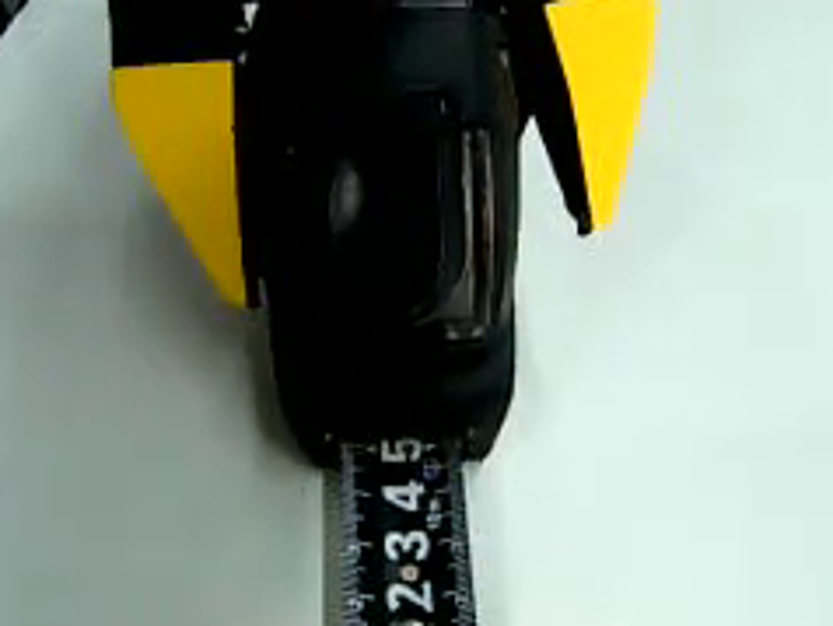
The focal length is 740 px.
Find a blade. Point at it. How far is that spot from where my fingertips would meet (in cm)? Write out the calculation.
Where the fingertips would meet: at (441, 624), depth ≈ 12.5 cm
Blade: at (400, 571), depth ≈ 12.3 cm
Ahead = object depth − fingertip depth = 12.3 − 12.5 = -0.2 cm
Right of the fingertips ≈ -0.7 cm
Down from the fingertips ≈ -1.2 cm
Total distance = √(ahead² + right² + down²) = √((-0.2)² + (-0.7)² + (-1.2)²) = 1.4 cm
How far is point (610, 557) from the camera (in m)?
0.14
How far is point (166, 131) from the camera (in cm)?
12.1
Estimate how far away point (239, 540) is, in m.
0.15
